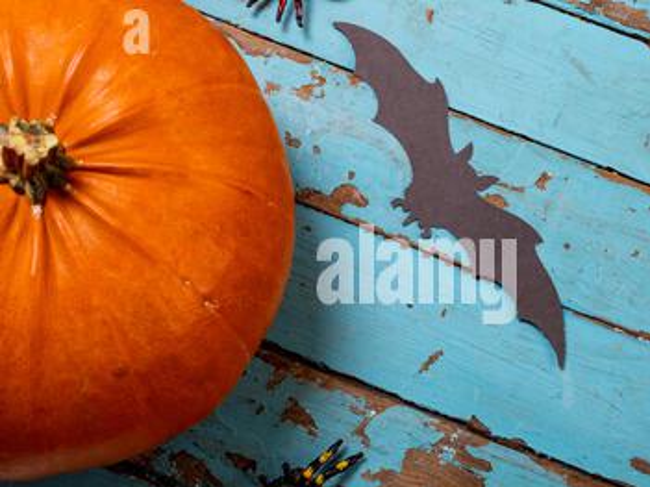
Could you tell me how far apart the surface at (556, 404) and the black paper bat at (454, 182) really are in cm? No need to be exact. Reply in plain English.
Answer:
Taking depth into account, the surface at (556, 404) and the black paper bat at (454, 182) are 16 cm apart.
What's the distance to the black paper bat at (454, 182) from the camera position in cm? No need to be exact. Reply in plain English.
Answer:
The distance from the camera to the black paper bat at (454, 182) comes out to 94 cm.
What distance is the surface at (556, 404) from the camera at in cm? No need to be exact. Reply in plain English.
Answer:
The distance from the camera to the surface at (556, 404) comes out to 93 cm.
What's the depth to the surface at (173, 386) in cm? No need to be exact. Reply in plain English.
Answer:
Looking through the camera, the surface at (173, 386) is about 80 cm away.
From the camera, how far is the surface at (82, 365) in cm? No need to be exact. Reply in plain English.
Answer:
The z-distance from the camera to the surface at (82, 365) is 77 cm.
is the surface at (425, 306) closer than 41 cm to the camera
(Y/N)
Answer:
N.
